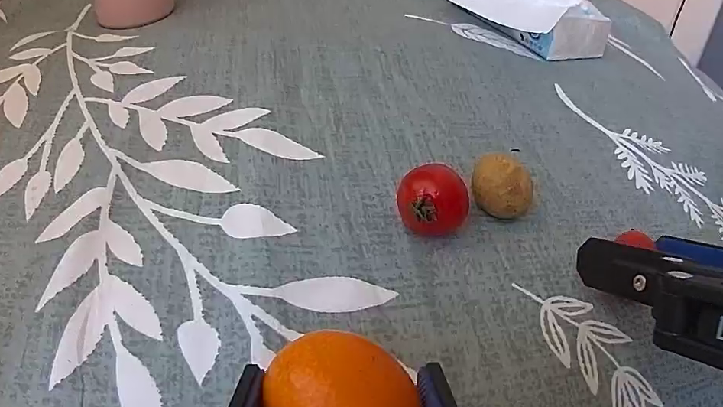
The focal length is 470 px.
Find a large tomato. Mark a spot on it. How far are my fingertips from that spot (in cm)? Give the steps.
Where the fingertips would meet: at (341, 379), depth ≈ 13.1 cm
Large tomato: at (433, 198), depth ≈ 17.3 cm
Ahead = object depth − fingertip depth = 17.3 − 13.1 = 4.2 cm
Right of the fingertips ≈ 3.5 cm
Down from the fingertips ≈ -5.6 cm
Total distance = √(ahead² + right² + down²) = √(4.2² + 3.5² + (-5.6)²) = 7.8 cm
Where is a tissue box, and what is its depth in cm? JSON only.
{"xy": [582, 32], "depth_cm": 31.9}
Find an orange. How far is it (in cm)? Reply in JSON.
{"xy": [340, 405], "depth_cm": 9.9}
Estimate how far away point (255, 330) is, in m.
0.150
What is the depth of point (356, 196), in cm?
19.8
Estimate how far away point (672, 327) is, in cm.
9.9
